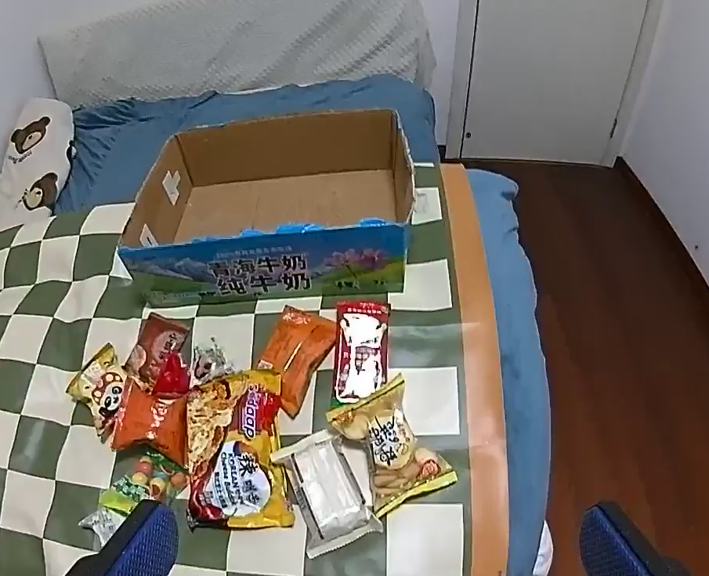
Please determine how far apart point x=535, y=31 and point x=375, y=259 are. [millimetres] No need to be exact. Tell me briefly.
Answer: Roughly 1759 mm in a straight line.
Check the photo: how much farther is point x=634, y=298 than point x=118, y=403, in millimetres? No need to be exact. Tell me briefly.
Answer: Just about 1148 mm.
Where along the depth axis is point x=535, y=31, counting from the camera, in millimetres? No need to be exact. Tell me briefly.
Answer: 1733 mm from the camera.
